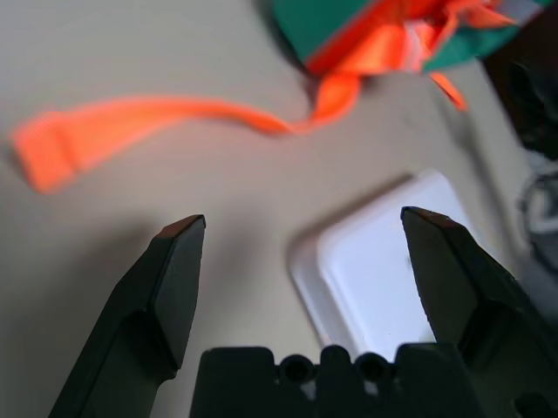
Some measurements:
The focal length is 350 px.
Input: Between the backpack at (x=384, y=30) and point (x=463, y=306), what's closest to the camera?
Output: point (x=463, y=306)
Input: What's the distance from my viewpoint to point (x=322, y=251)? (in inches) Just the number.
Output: 7.2
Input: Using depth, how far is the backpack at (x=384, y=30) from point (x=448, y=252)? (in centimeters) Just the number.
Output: 18.1
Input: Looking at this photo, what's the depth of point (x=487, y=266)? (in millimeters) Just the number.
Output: 80
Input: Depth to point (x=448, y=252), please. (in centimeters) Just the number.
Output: 8.8
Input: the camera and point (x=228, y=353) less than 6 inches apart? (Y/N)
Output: Y.
